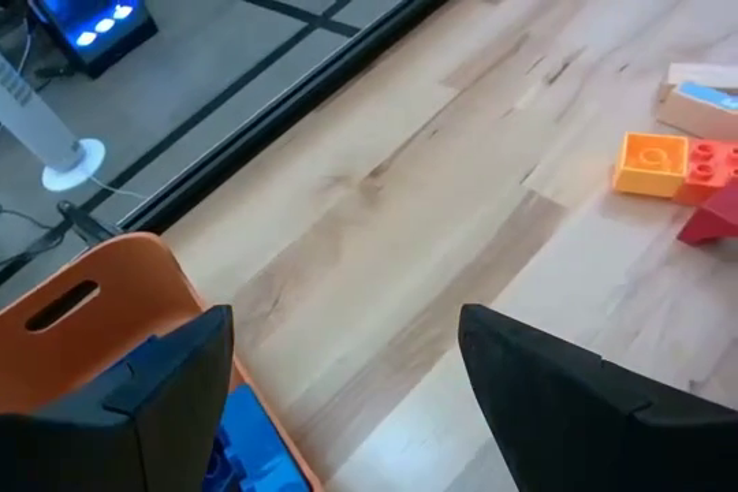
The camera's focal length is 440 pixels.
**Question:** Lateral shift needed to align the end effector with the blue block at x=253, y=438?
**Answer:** Left: 3.4 cm.

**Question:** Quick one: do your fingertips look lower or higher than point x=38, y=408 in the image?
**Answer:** Higher.

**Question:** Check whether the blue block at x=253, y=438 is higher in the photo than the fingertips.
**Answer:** No.

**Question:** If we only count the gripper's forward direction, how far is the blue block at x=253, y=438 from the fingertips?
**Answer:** 6.4 cm.

